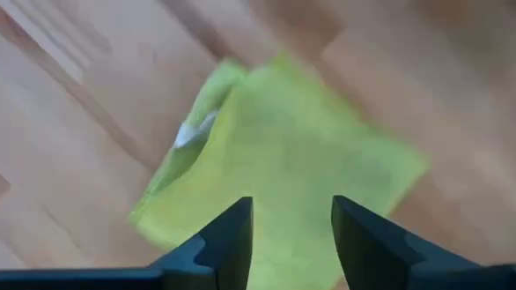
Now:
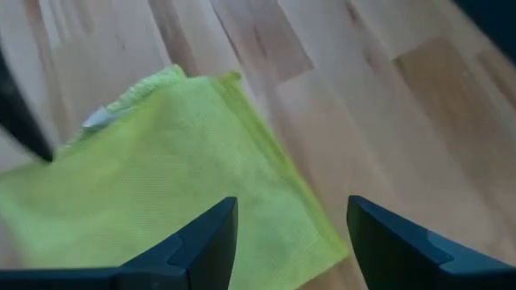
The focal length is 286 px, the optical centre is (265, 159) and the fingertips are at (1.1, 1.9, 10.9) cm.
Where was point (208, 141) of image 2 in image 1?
[292, 122]
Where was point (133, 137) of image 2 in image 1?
[223, 140]
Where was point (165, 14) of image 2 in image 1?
[184, 9]
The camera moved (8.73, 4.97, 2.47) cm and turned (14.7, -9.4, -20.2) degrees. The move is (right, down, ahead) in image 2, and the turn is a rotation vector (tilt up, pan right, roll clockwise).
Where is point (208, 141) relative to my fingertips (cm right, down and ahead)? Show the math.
Match in image 1: (292, 122)
Lens distortion: small
Corrected for the turn = (292, 122) rotated by (-14.7, 9.4, 20.2) degrees = (339, 215)
Shift in x = 339 - 208 = 131 px
Pixels from centre = 339 - 265 = 74 px
Depth = (focal length * move right - pixels from centre * move ahead) / shift = (286 * 8.73 - 74 * 2.47) / 131 = (2496.78 - 182.78) / 131 = 2314 / 131 = 17.7 cm
Right of the camera = (x - centre x) * depth / focal length = (208 - 265) * 17.7 / 286 = -3.5 cm
Down from the camera = (y - centre y) * depth / focal length = (141 - 159) * 17.7 / 286 = -1.1 cm
Offset = (right, down, depth) - fingertips = (-3.5, -1.1, 17.7) - (1.1, 1.9, 10.9) = (-4.6, -3.0, 6.8) cm
Is that point where the fingertips would close? no
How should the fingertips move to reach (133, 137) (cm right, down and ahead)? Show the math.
Match in image 1: (223, 140)
Lens distortion: small
Corrected for the turn = (223, 140) rotated by (-14.7, 9.4, 20.2) degrees = (266, 207)
Shift in x = 266 - 133 = 133 px
Pixels from centre = 266 - 265 = 1 px
Depth = (focal length * move right - pixels from centre * move ahead) / shift = (286 * 8.73 - 1 * 2.47) / 133 = (2496.78 - 2.47) / 133 = 2494.31 / 133 = 18.8 cm
Right of the camera = (x - centre x) * depth / focal length = (133 - 265) * 18.8 / 286 = -8.7 cm
Down from the camera = (y - centre y) * depth / focal length = (137 - 159) * 18.8 / 286 = -1.4 cm
Offset = (right, down, depth) - fingertips = (-8.7, -1.4, 18.8) - (1.1, 1.9, 10.9) = (-9.8, -3.3, 7.9) cm
Is that point where the fingertips would close? no
